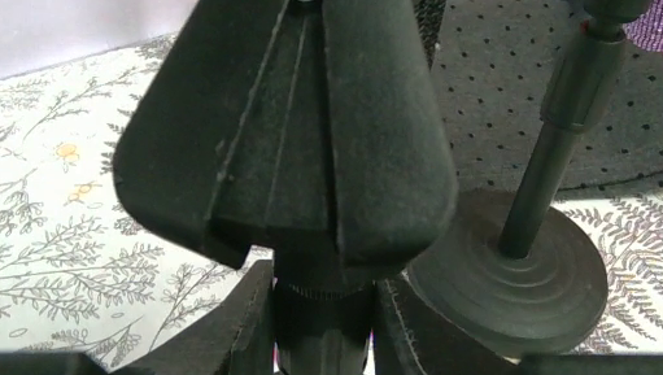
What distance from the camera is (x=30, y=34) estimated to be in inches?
17.64

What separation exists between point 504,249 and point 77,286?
0.229 meters

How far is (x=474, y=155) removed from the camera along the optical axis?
369 millimetres

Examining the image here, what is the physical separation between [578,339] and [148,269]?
230mm

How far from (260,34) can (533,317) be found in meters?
0.258

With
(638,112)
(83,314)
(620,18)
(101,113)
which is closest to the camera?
(620,18)

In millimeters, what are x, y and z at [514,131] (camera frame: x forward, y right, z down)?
(387, 127, -39)

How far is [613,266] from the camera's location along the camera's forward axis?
32.4cm

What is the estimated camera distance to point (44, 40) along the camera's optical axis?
1.499 feet

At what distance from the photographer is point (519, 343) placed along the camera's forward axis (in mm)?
275

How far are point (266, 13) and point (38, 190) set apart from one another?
335 millimetres

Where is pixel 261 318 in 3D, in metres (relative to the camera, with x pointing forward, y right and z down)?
(0.102, -0.013, 0.024)

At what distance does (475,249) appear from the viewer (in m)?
0.303

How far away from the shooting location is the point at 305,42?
6.2 cm

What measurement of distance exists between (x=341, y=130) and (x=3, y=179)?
36.0 centimetres

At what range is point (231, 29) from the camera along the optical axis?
0.203ft

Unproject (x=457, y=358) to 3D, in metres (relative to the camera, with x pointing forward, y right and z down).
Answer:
(0.079, 0.018, 0.024)

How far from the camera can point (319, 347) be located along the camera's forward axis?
0.412ft

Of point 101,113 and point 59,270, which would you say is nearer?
point 59,270

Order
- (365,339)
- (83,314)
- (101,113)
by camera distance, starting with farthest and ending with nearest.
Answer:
(101,113)
(83,314)
(365,339)

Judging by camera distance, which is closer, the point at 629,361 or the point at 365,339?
the point at 629,361

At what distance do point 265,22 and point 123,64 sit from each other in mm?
433

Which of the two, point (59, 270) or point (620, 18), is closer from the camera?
point (620, 18)
